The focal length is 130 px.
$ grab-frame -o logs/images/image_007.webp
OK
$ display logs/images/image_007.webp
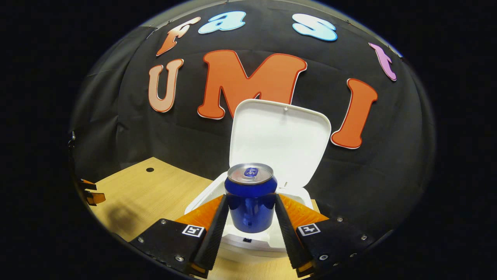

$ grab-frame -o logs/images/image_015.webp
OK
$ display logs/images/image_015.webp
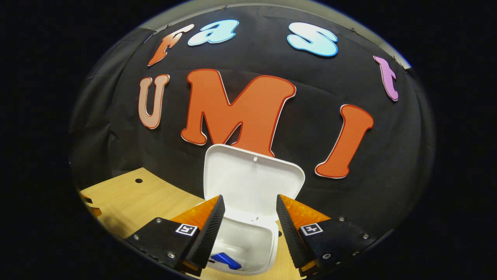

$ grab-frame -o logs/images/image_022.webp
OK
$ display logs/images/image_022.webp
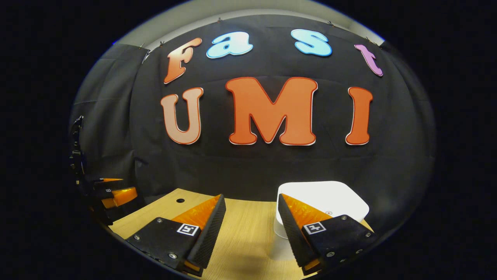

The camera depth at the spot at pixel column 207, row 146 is 52.6 cm.
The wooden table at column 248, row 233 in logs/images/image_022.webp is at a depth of 36.0 cm.
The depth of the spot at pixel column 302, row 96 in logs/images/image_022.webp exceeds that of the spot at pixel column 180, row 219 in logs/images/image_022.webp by 30.4 cm.
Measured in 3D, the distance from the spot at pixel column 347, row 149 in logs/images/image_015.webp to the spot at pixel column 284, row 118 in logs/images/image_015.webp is 24.1 cm.
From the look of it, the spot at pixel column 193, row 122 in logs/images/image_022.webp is 49.7 cm from the camera.
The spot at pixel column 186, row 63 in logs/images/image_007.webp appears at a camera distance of 33.8 cm.
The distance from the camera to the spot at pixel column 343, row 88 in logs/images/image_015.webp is 25.2 cm.
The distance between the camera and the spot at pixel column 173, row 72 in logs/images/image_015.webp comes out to 33.0 cm.
